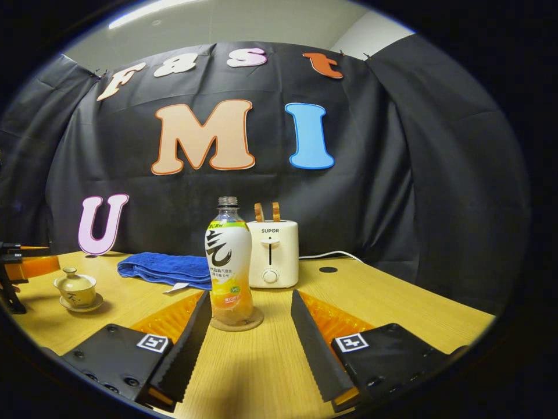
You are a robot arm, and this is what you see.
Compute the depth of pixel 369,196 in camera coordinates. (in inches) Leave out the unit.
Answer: 25.0
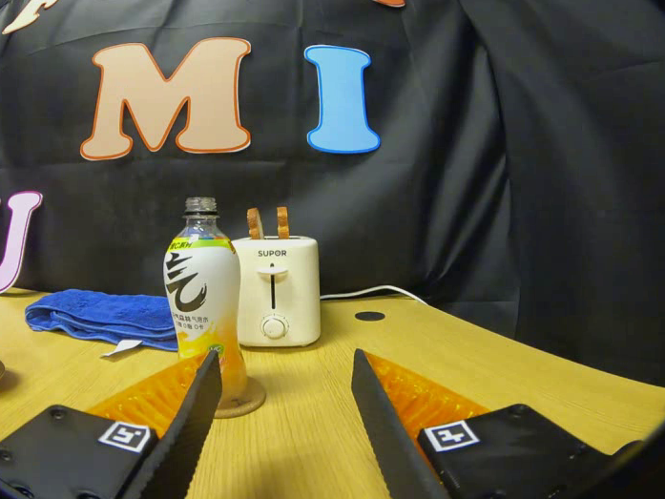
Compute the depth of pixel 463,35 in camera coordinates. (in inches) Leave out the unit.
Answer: 24.8
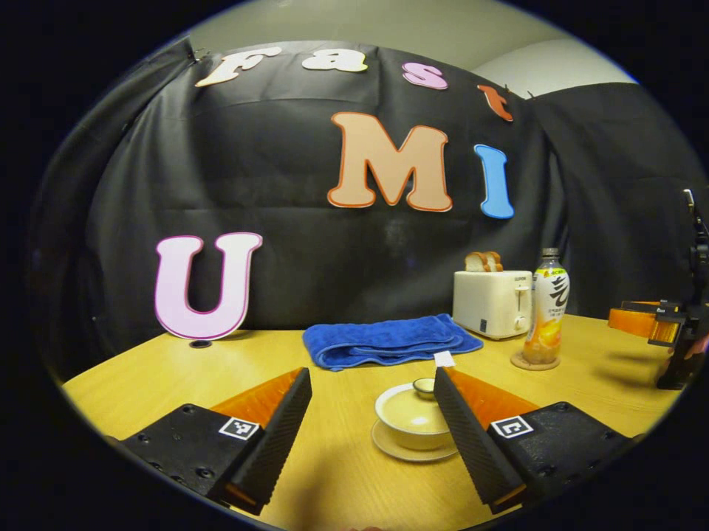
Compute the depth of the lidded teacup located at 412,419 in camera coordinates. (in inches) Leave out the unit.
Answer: 5.0
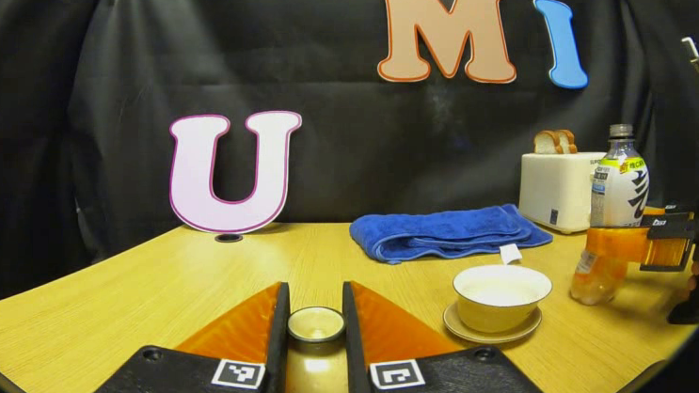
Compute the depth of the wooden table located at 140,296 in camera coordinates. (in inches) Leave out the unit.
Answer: 10.2
